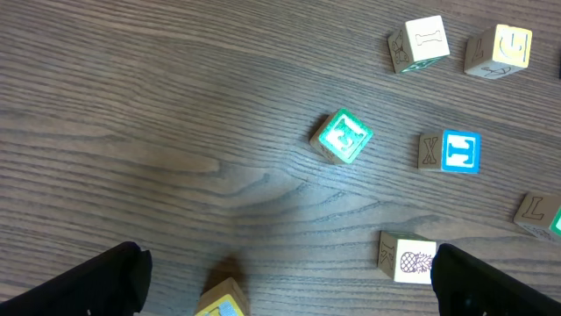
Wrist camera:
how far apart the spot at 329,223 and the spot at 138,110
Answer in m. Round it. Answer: About 0.17 meters.
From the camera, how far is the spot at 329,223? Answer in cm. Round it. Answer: Maybe 23 centimeters.
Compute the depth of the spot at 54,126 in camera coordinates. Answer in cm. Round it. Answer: 21 centimeters.
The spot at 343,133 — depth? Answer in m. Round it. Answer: Approximately 0.20 meters.
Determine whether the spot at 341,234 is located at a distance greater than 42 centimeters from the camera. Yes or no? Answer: No.
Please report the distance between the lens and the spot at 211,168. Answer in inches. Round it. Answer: Roughly 9 inches.
